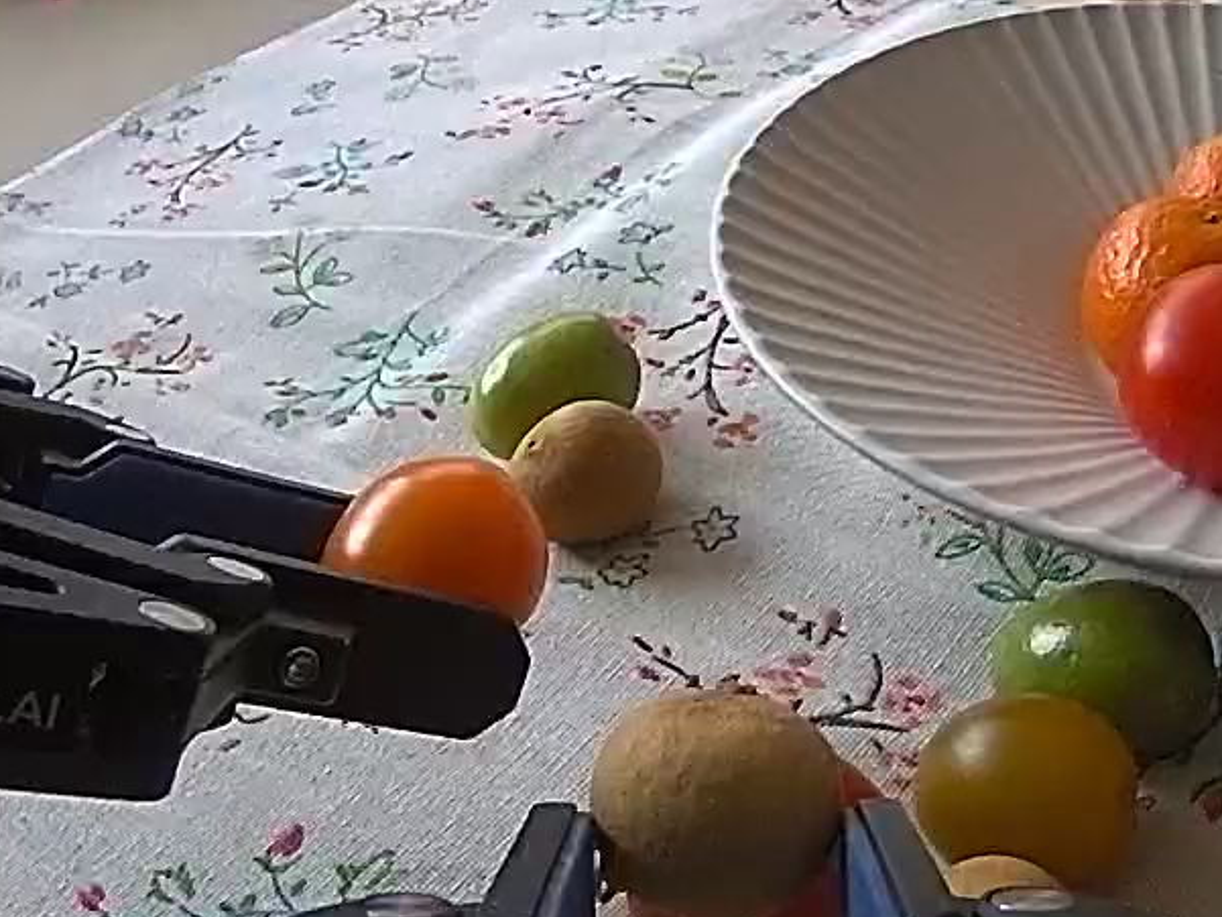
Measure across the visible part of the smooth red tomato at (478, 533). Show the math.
Physical span ≈ 2.7 cm
Opposite edges: (353, 498), (547, 553)
Apparent span = sqrt((547 - 353)^2 + (553 - 498)^2) = 202 px
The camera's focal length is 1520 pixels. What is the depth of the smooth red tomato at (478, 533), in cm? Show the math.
Distance from the camera = focal length * physical span / apparent span = 1520 * 2.7 / 202 = 20.3 cm
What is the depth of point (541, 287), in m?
0.341
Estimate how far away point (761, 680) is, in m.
0.245
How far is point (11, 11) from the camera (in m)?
1.673
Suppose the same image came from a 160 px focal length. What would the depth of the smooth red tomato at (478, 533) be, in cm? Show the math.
Distance from the camera = focal length * physical span / apparent span = 160 * 2.7 / 202 = 2.1 cm
